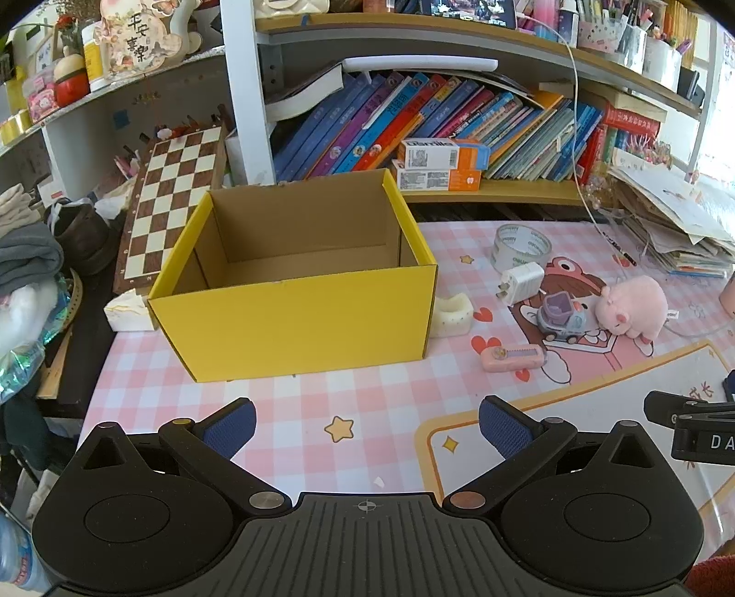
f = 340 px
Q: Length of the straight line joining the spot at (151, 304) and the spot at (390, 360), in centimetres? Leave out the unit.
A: 22.2
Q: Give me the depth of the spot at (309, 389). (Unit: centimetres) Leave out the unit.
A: 31.5
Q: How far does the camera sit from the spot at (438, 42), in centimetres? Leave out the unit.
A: 51.2
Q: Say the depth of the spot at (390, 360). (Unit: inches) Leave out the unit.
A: 12.9
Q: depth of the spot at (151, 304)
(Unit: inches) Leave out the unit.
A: 9.4
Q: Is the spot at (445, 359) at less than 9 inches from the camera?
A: Nope.
